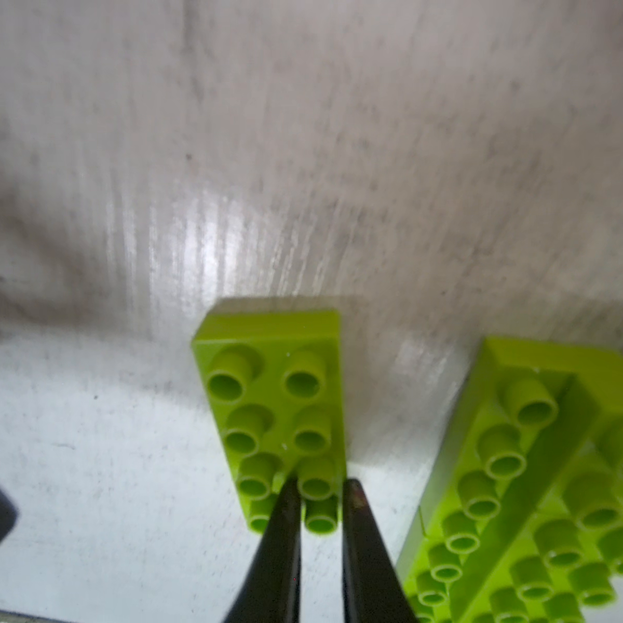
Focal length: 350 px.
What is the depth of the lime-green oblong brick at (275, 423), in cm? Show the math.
Physical size ≈ 3.1 cm
Edges: (216, 426), (343, 421)
Apparent size = √((343 - 216)² + (426 - 421)²) = 127 px
Distance = focal length · physical size / apparent size = 350 · 3.1 / 127 = 8.5 cm
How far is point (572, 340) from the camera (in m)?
0.084
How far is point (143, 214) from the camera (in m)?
0.071
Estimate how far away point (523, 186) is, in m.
0.068
